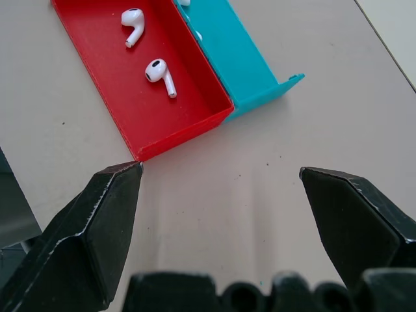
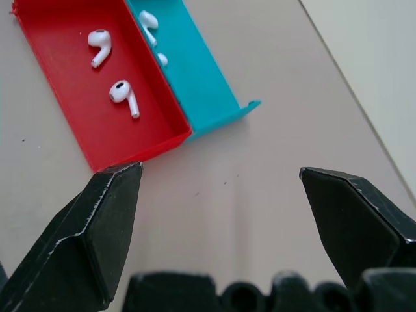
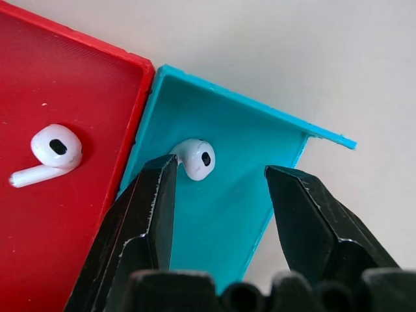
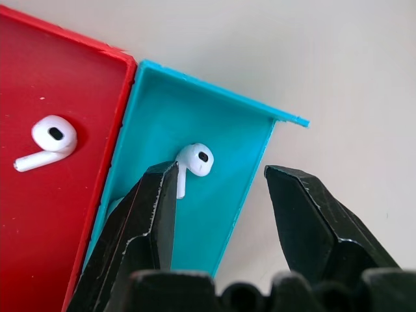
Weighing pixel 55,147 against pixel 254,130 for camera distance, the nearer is pixel 55,147.
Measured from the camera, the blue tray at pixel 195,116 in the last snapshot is 12.4 cm away.
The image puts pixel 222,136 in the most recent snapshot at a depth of 12.9 cm.
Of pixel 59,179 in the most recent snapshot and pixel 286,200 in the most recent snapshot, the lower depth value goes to pixel 286,200 in the most recent snapshot.
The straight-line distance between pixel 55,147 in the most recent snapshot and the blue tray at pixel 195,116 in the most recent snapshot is 6.2 cm.
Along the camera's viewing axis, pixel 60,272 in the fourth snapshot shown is 13.1 cm out.
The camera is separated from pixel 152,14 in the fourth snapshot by 11.2 cm.
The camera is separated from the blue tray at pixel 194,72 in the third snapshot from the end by 24.0 cm.
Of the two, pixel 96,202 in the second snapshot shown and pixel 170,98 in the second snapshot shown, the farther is pixel 170,98 in the second snapshot shown.
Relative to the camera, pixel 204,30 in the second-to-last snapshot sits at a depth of 10.1 cm.
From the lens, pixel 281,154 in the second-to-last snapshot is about 11.4 cm away.
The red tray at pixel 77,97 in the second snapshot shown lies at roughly 19.5 cm from the camera.
